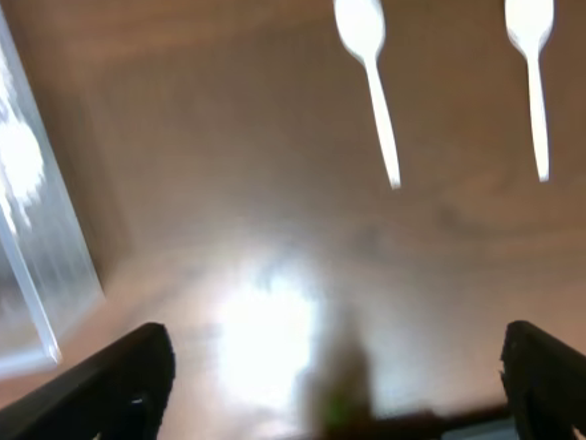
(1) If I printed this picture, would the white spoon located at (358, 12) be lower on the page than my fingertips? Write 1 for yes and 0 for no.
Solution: 0
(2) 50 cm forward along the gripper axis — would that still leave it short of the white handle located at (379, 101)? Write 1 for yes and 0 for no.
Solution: 0
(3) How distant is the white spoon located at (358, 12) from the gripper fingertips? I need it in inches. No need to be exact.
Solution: 12
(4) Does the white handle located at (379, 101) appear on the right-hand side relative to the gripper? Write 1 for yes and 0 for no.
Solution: 1
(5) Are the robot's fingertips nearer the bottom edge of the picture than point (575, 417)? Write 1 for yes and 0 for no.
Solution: 0
